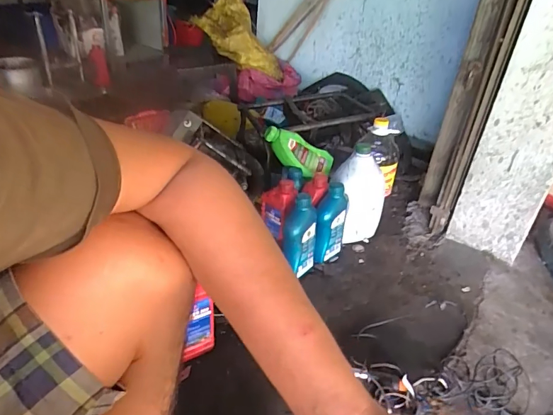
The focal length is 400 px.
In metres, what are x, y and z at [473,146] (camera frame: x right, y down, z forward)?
(0.579, -0.178, 1.153)

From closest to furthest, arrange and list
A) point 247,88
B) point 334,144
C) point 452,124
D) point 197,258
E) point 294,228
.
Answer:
1. point 197,258
2. point 294,228
3. point 452,124
4. point 334,144
5. point 247,88

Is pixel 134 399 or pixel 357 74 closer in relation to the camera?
pixel 134 399

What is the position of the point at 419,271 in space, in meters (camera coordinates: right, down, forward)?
(0.417, 0.186, 1.154)

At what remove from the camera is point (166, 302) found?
1.154ft

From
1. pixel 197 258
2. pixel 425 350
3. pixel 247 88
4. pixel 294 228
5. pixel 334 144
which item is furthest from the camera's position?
pixel 247 88

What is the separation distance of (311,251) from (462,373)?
0.47m

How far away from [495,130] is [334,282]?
61.7 centimetres

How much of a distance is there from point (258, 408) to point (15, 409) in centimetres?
57.5

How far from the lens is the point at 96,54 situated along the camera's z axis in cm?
205.6

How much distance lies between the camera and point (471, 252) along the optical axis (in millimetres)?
1251

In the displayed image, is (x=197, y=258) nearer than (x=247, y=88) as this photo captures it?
Yes

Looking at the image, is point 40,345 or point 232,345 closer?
point 40,345

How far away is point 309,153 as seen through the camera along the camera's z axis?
1.23 m

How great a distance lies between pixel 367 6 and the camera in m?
1.69

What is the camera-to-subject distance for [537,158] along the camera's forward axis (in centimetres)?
105.2

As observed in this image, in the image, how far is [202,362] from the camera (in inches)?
35.95

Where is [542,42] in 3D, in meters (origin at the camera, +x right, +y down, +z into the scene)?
(0.654, -0.407, 0.953)

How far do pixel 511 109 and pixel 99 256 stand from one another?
1101 mm

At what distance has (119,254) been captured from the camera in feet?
1.06

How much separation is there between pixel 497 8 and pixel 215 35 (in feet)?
3.90

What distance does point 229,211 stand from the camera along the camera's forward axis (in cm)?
35.5

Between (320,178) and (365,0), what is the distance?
0.98m
